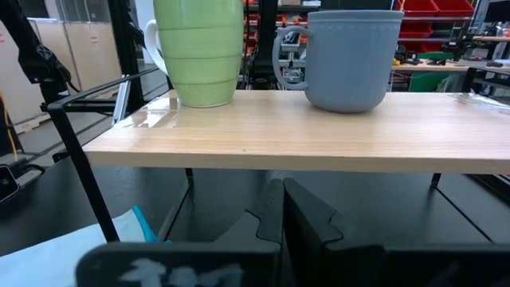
> If this photo were flipped top-to-bottom, on which side would the handle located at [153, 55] appear, left or right?
left
> Is pulling the handle to the left in the photo a way to move it away from the grey-blue mug located at [351, 35]?
yes
> Pushing it toward the image centre, which direction does the grey-blue mug located at [351, 35] go: right or left?
left
